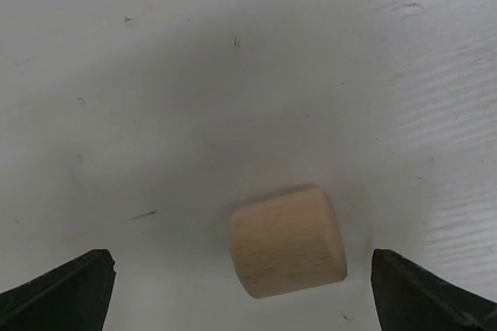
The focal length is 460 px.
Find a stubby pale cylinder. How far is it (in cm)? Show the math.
Pixel: (285, 238)
Edge pixels: (275, 196), (295, 290)
Span in the image = sqrt((295 - 275)**2 + (290 - 196)**2) = 96 px
True span ~ 2.9 cm
Distance = focal length * true span / span in the image = 460 * 2.9 / 96 = 13.9 cm
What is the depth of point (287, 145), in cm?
14.6
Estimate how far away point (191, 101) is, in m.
0.14
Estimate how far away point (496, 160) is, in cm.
13.8
